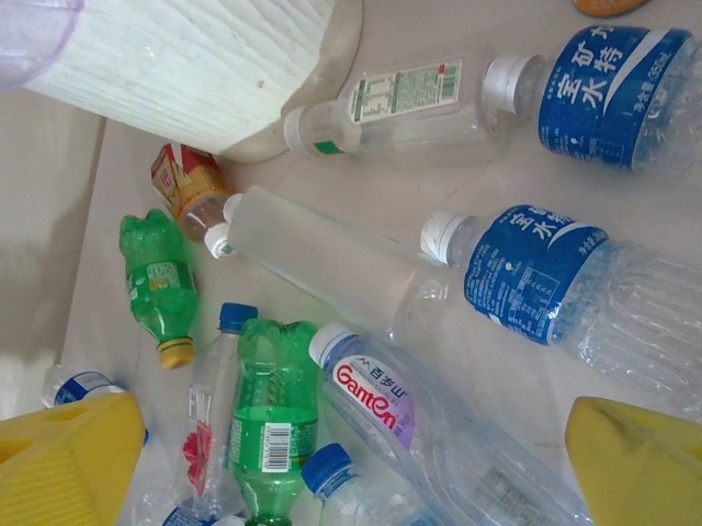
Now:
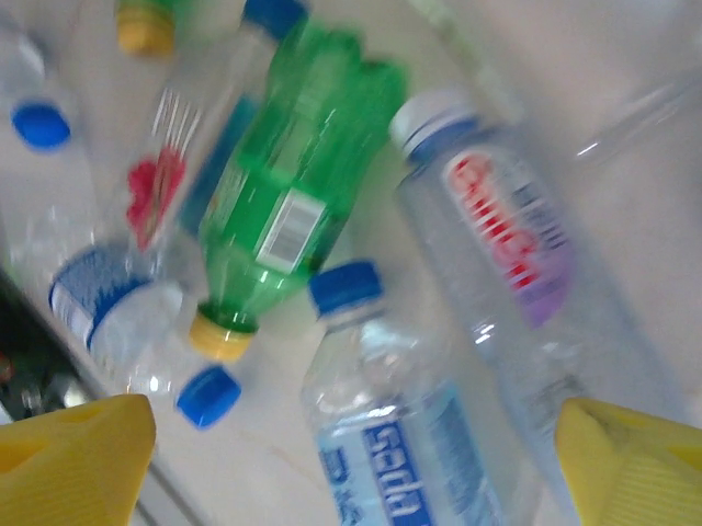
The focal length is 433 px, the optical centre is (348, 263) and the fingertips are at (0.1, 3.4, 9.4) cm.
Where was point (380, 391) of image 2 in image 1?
out of view
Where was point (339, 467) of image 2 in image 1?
out of view
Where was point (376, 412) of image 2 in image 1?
out of view
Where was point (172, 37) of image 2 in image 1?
[192, 351]
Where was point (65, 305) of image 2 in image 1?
out of view
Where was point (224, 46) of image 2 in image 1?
[214, 347]
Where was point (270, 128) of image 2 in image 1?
[246, 388]
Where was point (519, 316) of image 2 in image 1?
[399, 442]
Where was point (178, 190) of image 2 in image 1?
[211, 446]
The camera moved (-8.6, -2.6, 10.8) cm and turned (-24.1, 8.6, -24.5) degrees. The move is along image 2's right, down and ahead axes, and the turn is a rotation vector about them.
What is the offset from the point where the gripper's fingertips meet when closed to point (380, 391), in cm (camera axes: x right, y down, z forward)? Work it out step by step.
In image 1: out of view, so can't triangulate
Estimated depth ≈ 16.8 cm
Right of the camera = (x − centre x) × depth ÷ focal length = (380 − 348) × 16.8 ÷ 433 = 1.2 cm
Down from the camera = (y − centre y) × depth ÷ focal length = (391 − 263) × 16.8 ÷ 433 = 5.0 cm
Offset = (right, down, depth) − fingertips = (1.2, 5.0, 16.8) − (0.1, 3.4, 9.4) = (1.1, 1.6, 7.4) cm
Would closing now pinch that exact spot? no
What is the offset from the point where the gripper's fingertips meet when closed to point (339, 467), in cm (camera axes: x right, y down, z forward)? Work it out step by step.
In image 1: out of view, so can't triangulate
Estimated depth ≈ 16.4 cm
Right of the camera = (x − centre x) × depth ÷ focal length = (339 − 348) × 16.4 ÷ 433 = -0.3 cm
Down from the camera = (y − centre y) × depth ÷ focal length = (467 − 263) × 16.4 ÷ 433 = 7.7 cm
Offset = (right, down, depth) − fingertips = (-0.3, 7.7, 16.4) − (0.1, 3.4, 9.4) = (-0.4, 4.3, 7.0) cm
Would closing now pinch that exact spot? no
